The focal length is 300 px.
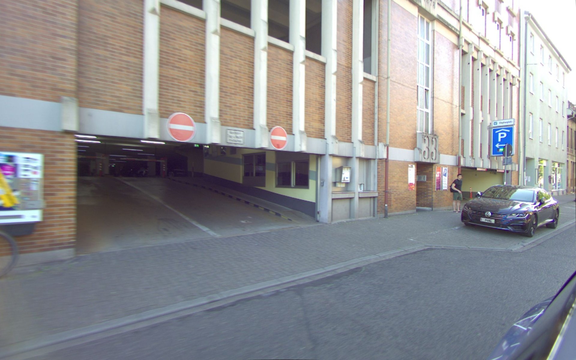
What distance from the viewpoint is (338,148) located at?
29.7 ft

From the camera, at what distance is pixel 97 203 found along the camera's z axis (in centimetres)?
933

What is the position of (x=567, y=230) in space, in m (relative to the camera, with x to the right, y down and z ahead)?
(9.41, 1.73, 9.89)

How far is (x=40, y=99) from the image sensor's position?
4.87 m

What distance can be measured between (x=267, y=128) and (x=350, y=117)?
11.4 feet

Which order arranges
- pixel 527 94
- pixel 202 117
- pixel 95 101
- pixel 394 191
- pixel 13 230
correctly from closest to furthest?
pixel 13 230
pixel 95 101
pixel 202 117
pixel 394 191
pixel 527 94

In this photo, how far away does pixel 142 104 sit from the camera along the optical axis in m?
5.97

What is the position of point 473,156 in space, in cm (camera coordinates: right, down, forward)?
(991, -99, 1561)

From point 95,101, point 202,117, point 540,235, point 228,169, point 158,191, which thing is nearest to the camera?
point 95,101

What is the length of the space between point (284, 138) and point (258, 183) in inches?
191

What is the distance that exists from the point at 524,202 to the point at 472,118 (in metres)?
8.12

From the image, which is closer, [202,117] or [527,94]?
[202,117]

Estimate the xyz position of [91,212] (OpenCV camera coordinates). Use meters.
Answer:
(-5.31, 0.97, 8.23)

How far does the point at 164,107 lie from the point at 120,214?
3.75m

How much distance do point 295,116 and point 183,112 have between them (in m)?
3.20

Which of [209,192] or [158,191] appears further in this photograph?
[209,192]

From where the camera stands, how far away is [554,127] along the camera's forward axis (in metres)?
27.5

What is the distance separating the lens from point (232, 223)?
8.24 metres

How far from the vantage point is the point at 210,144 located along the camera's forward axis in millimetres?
6964

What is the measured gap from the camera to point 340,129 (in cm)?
967

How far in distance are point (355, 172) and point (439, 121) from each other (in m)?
6.29

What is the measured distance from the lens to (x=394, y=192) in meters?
11.4

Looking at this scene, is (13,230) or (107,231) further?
(107,231)
